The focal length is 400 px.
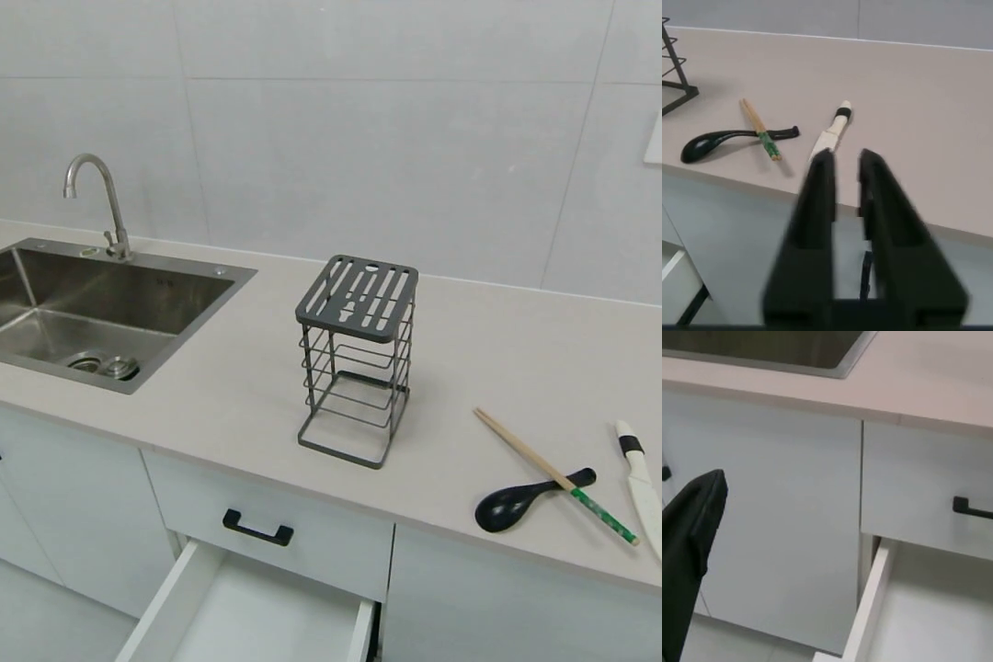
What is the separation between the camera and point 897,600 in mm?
758

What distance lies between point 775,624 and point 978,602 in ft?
1.497

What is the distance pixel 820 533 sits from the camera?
2.276 feet

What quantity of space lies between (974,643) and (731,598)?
1.730ft

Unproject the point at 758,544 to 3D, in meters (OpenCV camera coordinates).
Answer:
(-0.128, 0.091, 0.767)

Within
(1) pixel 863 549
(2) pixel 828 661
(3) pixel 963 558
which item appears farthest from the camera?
(3) pixel 963 558

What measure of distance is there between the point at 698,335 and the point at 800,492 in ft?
1.954

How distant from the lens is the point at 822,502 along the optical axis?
648 mm

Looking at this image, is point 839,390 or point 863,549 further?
point 863,549

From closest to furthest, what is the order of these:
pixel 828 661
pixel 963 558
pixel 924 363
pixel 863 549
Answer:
pixel 828 661, pixel 924 363, pixel 863 549, pixel 963 558

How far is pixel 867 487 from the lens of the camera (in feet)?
1.961

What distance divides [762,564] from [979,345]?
55.8 cm

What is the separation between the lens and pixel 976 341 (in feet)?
2.220

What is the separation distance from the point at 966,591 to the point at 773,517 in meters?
0.397

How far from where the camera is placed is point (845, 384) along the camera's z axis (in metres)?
0.553

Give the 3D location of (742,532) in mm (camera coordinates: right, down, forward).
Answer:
(-155, 67, 758)

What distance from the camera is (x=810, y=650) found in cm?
103.2

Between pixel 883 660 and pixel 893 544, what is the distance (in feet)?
0.647

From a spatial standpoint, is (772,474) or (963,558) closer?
(772,474)

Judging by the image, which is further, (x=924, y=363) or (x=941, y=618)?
(x=941, y=618)

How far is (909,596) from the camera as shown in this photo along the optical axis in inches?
30.08

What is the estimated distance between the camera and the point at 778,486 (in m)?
0.654

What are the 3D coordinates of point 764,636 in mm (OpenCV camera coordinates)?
(-163, 369, 1064)
